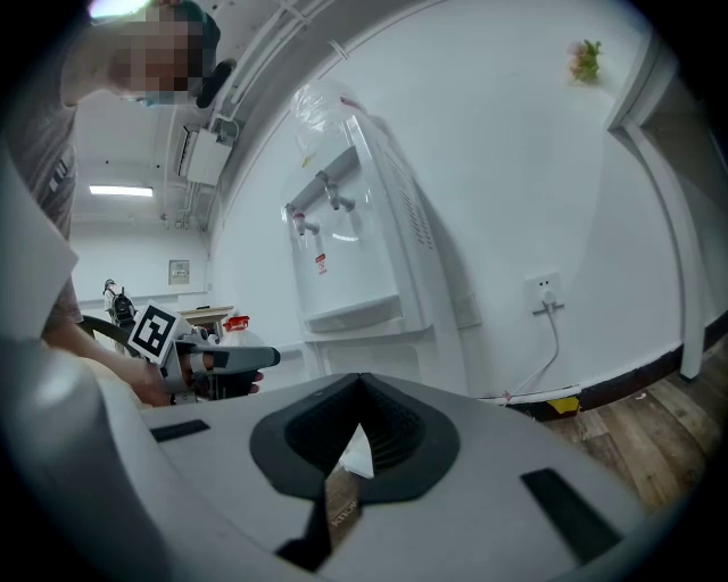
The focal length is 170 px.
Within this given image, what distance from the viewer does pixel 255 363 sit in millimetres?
190

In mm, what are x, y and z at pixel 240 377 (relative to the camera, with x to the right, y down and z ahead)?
(-164, 120, 186)

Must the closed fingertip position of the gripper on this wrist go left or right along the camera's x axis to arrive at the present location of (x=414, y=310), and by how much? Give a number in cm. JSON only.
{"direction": "right", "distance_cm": 7.7}

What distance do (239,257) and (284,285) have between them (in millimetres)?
1078

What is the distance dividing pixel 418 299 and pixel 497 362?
0.368 m

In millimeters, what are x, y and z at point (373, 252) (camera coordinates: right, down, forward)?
(18, -61, 291)

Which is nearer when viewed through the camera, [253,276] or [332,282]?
[332,282]

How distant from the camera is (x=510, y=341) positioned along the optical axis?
0.355 m

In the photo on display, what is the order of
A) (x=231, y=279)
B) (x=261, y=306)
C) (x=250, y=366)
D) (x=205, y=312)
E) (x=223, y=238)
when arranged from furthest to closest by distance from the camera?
(x=223, y=238) → (x=231, y=279) → (x=205, y=312) → (x=261, y=306) → (x=250, y=366)

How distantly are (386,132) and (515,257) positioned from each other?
2.114 ft

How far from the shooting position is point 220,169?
1.932 m

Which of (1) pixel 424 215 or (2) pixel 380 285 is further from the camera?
(1) pixel 424 215

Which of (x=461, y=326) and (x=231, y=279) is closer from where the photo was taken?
(x=461, y=326)

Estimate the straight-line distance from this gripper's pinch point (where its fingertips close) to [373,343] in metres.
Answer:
0.215

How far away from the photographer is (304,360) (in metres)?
0.405

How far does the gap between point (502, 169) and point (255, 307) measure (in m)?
1.656

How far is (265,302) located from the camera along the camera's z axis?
3.757 ft

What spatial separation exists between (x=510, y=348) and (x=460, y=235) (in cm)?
33.1

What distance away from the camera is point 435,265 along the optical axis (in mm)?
400

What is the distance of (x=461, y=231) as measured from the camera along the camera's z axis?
42.3 cm

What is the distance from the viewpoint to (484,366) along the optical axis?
39.3 cm

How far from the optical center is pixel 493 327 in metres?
0.382

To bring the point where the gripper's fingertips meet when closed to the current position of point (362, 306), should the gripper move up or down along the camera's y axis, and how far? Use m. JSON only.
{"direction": "up", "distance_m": 0.027}

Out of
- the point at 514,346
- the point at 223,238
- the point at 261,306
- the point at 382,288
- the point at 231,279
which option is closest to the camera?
the point at 382,288

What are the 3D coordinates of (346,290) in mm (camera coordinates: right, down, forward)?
(-34, 4, 336)

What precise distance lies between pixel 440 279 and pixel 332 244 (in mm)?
278

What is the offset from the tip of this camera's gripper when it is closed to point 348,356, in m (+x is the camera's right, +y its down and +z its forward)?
(-0.026, 0.098, 0.258)
